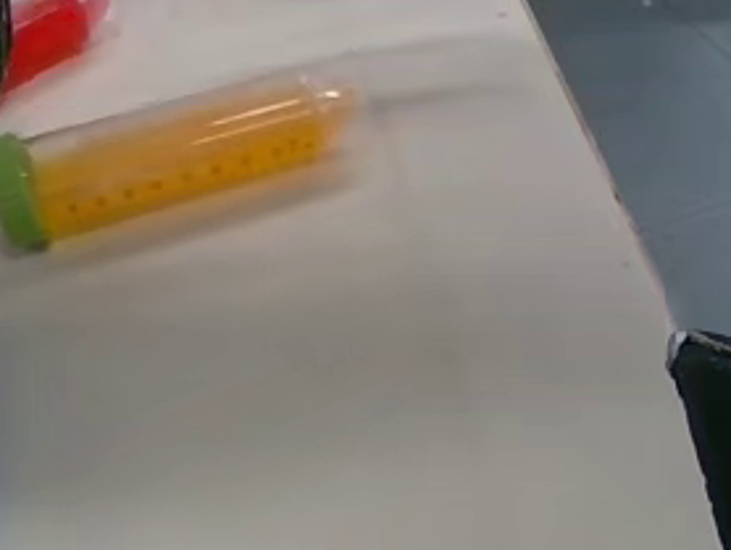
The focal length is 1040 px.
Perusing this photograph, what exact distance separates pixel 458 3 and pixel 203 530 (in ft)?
0.735

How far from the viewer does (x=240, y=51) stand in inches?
14.85

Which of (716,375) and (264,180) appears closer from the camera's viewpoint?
(716,375)

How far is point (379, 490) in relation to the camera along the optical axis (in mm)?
239

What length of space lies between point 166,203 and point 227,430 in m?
0.088

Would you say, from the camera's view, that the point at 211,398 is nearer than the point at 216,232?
Yes

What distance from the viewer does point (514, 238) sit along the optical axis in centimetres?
29.4

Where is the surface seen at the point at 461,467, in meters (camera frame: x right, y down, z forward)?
(0.021, 0.044, 0.241)

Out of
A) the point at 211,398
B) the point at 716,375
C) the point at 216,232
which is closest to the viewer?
the point at 716,375

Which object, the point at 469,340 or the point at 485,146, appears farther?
the point at 485,146

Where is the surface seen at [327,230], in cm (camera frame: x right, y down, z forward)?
(-1.2, -1.3, 30.4)

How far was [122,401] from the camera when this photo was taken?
0.874 feet

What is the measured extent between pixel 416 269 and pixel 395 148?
0.176 ft

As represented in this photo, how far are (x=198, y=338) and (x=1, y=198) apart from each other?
7.5 centimetres

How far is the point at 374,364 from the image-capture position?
267 millimetres

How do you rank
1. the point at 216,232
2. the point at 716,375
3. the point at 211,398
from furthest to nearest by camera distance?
the point at 216,232 → the point at 211,398 → the point at 716,375

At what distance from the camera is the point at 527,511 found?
23.1 cm

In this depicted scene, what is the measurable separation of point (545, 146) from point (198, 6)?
0.161 metres

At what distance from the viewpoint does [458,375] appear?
0.262 metres

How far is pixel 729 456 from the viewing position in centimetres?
9.5

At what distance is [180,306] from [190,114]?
6.1 cm

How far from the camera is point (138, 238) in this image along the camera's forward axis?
31.0 centimetres

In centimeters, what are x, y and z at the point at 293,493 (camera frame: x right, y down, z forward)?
(-1.7, 5.1, 24.1)
